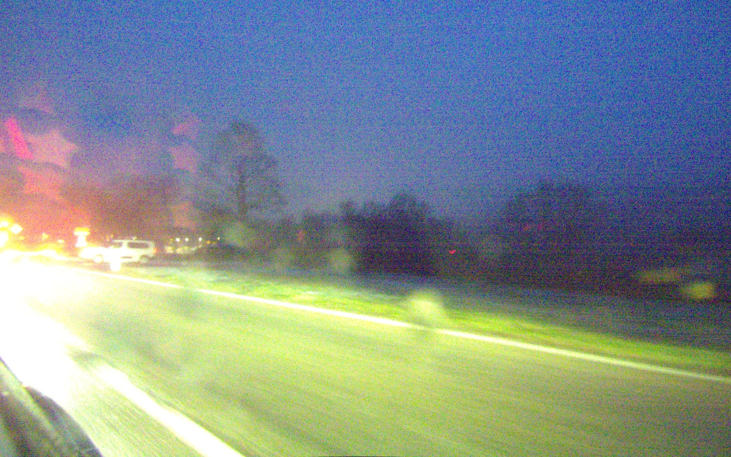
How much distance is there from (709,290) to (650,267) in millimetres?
1884

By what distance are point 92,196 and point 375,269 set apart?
36492 mm

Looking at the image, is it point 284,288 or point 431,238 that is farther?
point 431,238

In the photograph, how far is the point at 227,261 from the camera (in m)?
45.7

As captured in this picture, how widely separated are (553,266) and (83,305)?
17.0m

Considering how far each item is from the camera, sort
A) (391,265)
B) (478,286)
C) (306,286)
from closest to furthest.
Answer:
(306,286) < (478,286) < (391,265)

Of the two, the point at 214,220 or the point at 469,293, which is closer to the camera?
the point at 469,293

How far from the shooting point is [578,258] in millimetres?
16626

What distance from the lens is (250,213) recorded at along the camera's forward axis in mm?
48366

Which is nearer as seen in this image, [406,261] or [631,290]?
[631,290]

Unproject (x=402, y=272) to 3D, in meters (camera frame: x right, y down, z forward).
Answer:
(2.79, 2.88, 24.87)

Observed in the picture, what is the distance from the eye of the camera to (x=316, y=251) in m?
31.5

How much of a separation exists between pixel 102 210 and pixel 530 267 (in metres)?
45.1

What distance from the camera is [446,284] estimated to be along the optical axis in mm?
17272

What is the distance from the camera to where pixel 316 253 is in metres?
31.0

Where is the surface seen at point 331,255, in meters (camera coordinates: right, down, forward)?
(-2.17, 2.09, 28.70)

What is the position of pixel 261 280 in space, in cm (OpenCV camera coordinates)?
(-415, 218, 1601)

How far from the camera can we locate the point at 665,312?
30.2ft

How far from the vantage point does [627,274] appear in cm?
1462

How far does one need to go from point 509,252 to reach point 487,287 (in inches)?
118

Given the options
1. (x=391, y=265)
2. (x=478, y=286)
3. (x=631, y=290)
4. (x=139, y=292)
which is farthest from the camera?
(x=391, y=265)

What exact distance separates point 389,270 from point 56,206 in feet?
158

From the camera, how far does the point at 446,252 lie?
2360cm
